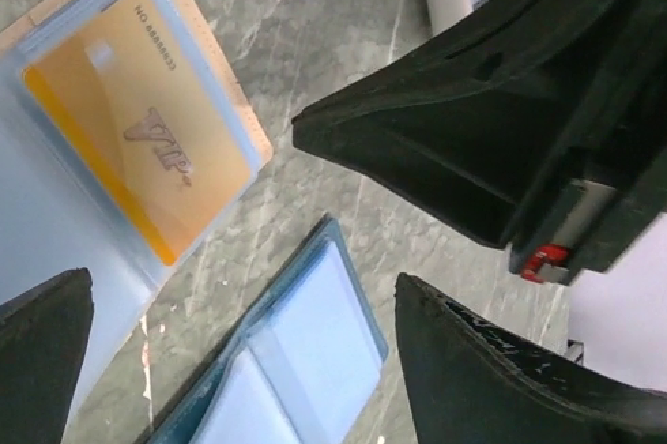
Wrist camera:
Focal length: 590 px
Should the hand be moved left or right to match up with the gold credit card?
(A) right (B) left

B

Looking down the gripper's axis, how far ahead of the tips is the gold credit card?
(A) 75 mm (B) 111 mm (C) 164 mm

A

